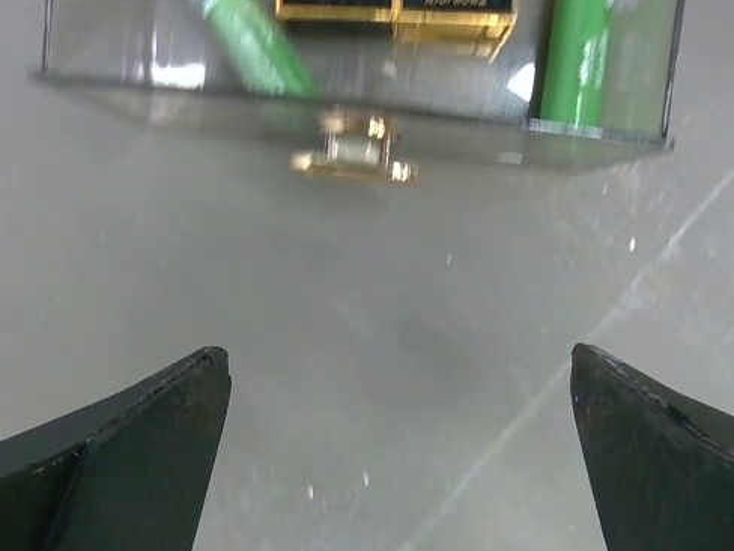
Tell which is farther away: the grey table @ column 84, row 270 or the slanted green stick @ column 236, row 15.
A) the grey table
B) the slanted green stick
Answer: A
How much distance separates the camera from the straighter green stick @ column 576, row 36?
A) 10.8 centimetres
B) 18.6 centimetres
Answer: B
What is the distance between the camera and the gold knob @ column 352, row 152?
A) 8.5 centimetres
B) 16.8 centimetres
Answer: B
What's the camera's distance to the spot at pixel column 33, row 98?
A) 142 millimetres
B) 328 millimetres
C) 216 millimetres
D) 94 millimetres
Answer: C
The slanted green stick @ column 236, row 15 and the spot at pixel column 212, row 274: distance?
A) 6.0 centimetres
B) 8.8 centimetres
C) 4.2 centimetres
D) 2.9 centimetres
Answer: B
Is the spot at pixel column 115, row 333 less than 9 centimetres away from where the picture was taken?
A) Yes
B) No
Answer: B
